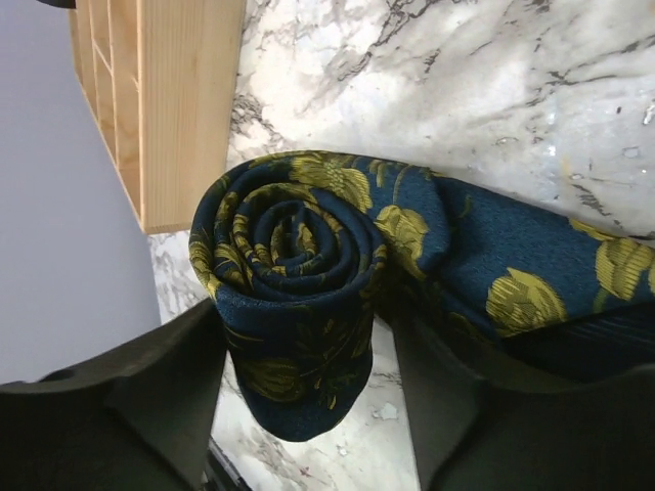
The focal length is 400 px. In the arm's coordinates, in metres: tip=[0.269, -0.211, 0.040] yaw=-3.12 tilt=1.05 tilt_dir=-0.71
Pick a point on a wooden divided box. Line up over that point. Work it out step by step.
Wooden divided box: pixel (158, 60)
Spot straight below the gripper: (372, 284)
Error right in the picture ≈ -0.121 m
Error up in the picture ≈ 0.100 m
Picture right, in the arm's axes = (cos(yaw), sin(yaw)) = (cos(-3.12), sin(-3.12)) = (-1.000, -0.022)
Picture up, in the arm's axes = (-sin(yaw), cos(yaw)) = (0.022, -1.000)
Move = error right × picture right + error up × picture up = -0.121 × (-1.000, -0.022) + 0.100 × (0.022, -1.000) = (0.123, -0.097) m
Goal = tip + move = (0.269, -0.211) + (0.123, -0.097) = (0.392, -0.308) m
Distance to move = √(0.123² + (-0.097)²) = 0.157 m
Lined up before the move (within 0.02 m)? 0.157 ≥ 0.02, so no
